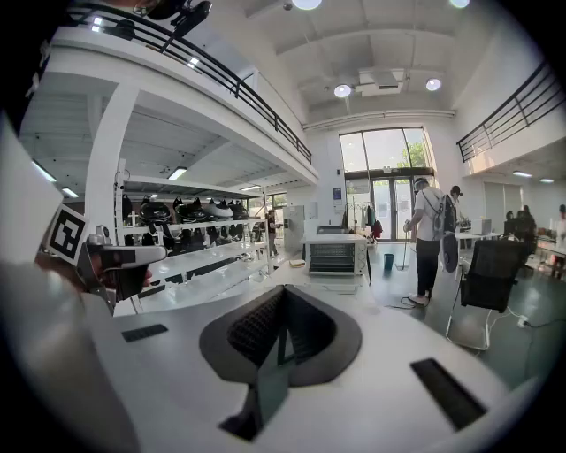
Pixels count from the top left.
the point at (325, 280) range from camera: 33.7in
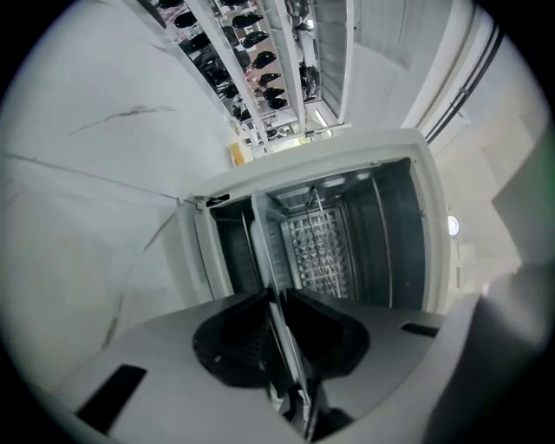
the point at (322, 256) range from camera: 13.3in
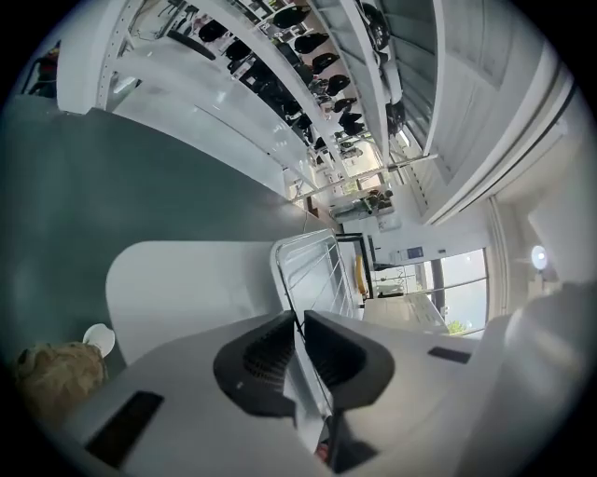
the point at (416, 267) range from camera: 126.8in
